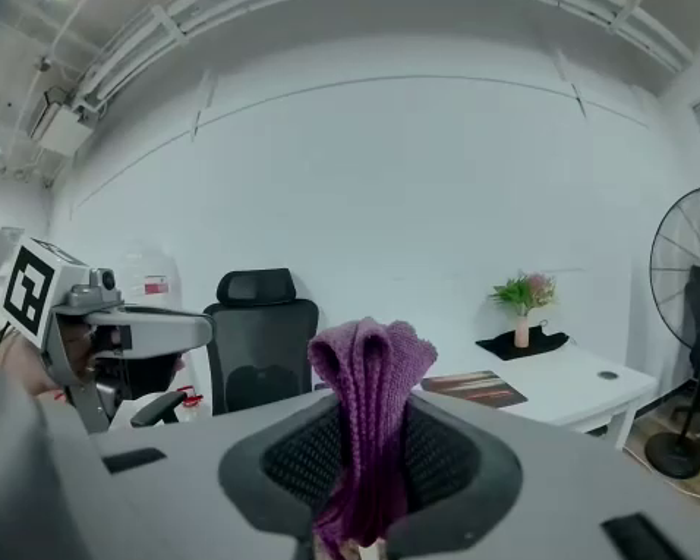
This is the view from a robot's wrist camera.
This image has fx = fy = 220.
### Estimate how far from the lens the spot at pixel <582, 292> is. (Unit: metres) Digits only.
0.769

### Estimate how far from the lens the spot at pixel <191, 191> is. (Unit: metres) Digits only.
1.222

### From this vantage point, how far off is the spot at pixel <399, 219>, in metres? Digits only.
0.967

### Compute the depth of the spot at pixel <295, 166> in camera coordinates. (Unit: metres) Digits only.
1.074

